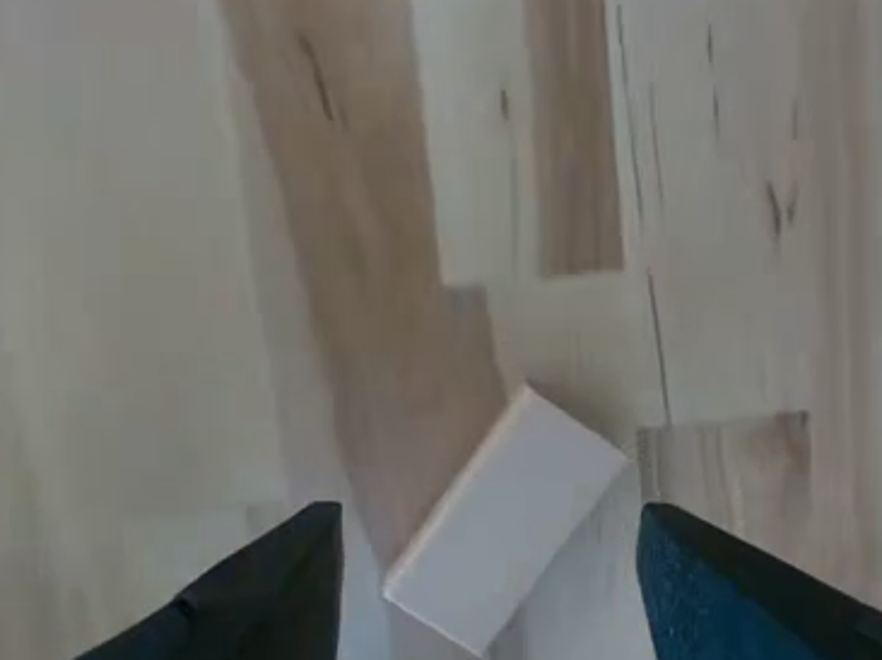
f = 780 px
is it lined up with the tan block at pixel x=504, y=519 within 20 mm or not Nope.
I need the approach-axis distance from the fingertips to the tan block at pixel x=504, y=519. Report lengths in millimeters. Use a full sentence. Only counting the approach direction, the tan block at pixel x=504, y=519 is forward of the fingertip plane by 69 mm.
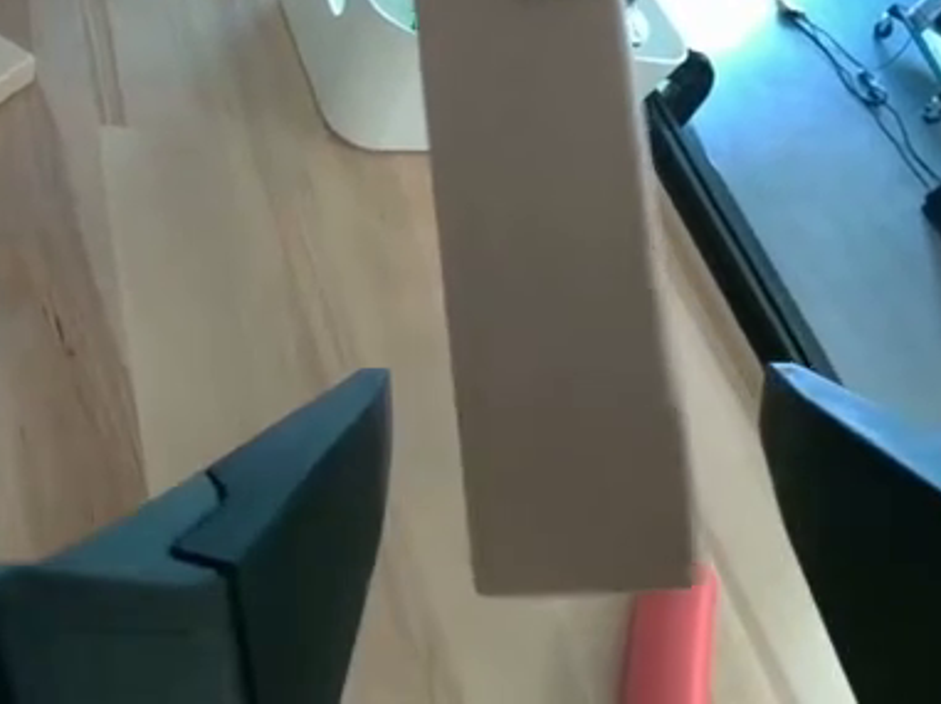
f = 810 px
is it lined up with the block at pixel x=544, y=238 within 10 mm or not Nope.
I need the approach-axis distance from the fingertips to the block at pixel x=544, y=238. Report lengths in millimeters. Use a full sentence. Only counting the approach direction, the block at pixel x=544, y=238 is forward of the fingertip plane by 6 mm.
